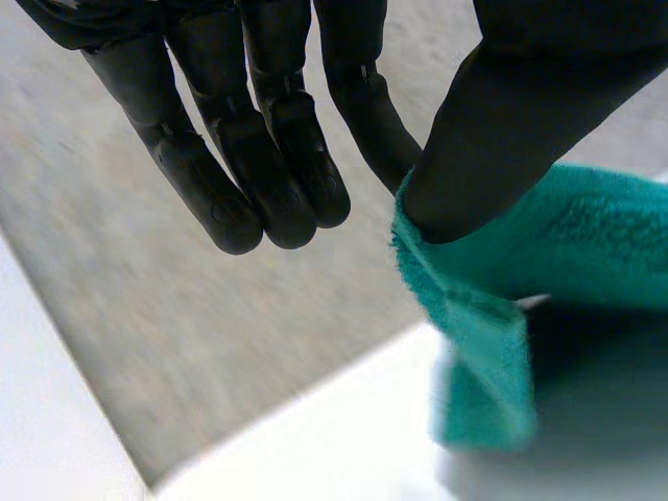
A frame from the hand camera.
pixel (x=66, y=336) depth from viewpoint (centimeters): 55.3
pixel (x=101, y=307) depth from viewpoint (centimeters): 56.4
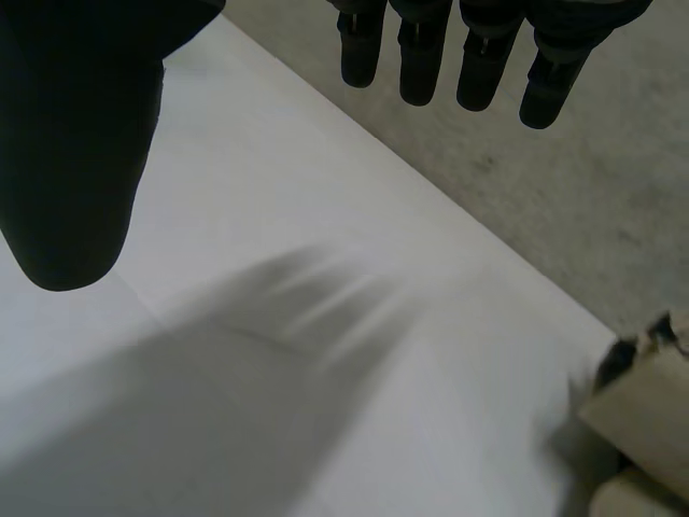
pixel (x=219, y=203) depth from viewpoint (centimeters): 27.0
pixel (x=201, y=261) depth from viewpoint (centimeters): 22.1
